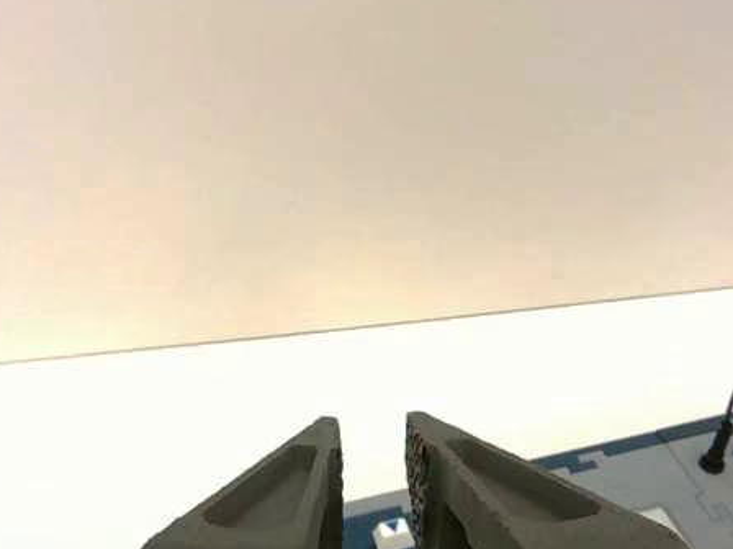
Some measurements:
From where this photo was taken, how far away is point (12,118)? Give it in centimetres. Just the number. 45.1
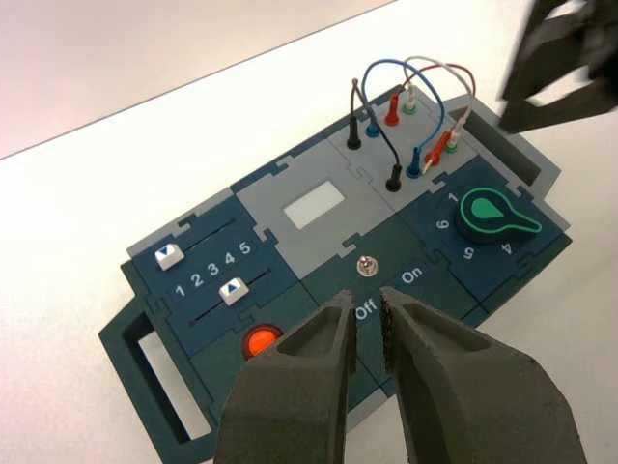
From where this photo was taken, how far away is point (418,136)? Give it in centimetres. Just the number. 38.1
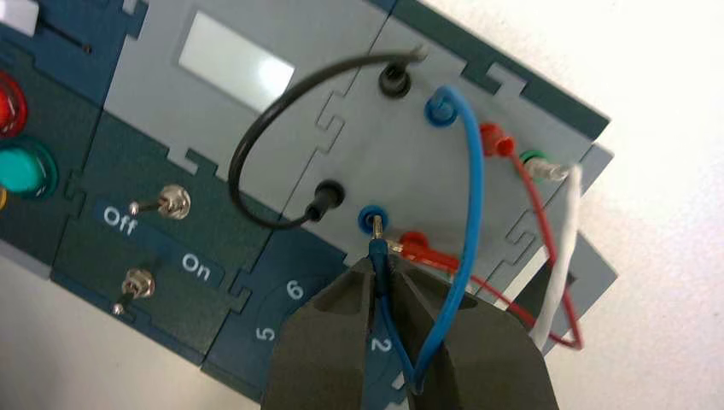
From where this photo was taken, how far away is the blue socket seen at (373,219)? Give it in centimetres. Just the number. 16.6
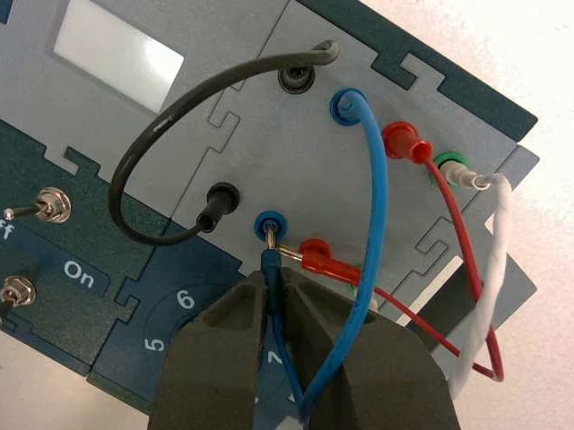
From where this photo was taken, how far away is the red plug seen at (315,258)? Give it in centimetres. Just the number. 15.7
